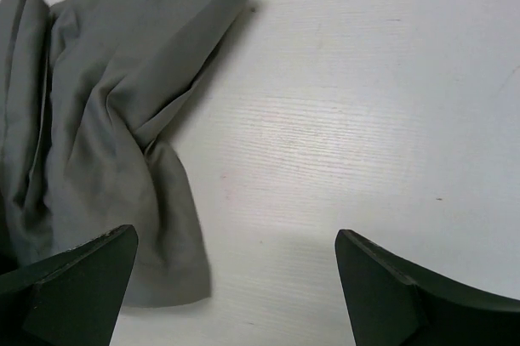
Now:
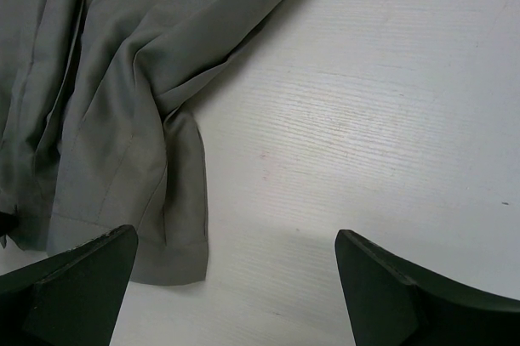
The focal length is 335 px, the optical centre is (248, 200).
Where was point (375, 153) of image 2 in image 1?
[323, 165]
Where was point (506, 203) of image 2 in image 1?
[440, 198]
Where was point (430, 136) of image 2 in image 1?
[369, 145]
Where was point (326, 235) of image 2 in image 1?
[288, 245]
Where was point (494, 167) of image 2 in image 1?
[426, 168]
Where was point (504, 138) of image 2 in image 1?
[431, 142]
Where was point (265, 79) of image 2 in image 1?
[220, 107]
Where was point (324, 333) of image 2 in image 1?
[296, 336]
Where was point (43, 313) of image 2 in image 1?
on the gripper
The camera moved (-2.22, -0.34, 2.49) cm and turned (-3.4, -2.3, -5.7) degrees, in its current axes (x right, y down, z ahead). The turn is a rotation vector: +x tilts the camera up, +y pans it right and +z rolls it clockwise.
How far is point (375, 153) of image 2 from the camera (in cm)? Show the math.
Match in image 1: (323, 165)
Lens distortion: small
Corrected for the turn = (323, 165) rotated by (3.4, 2.3, 5.7) degrees = (342, 153)
Shift in x = 342 − 375 = -33 px
Pixels from centre = 342 − 248 = 94 px
Depth = (focal length × move right − pixels from centre × move ahead) ÷ shift = (335 × (-2.22) − 94 × 2.49) ÷ (-33) = (-743.7 − 234.06) ÷ (-33) = -977.76 ÷ (-33) = 29.6 cm
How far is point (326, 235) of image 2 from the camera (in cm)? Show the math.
Match in image 1: (288, 245)
Lens distortion: small
Corrected for the turn = (288, 245) rotated by (3.4, 2.3, 5.7) degrees = (298, 230)
Shift in x = 298 − 326 = -28 px
Pixels from centre = 298 − 248 = 50 px
Depth = (focal length × move right − pixels from centre × move ahead) ÷ shift = (335 × (-2.22) − 50 × 2.49) ÷ (-28) = (-743.7 − 124.5) ÷ (-28) = -868.2 ÷ (-28) = 31.0 cm
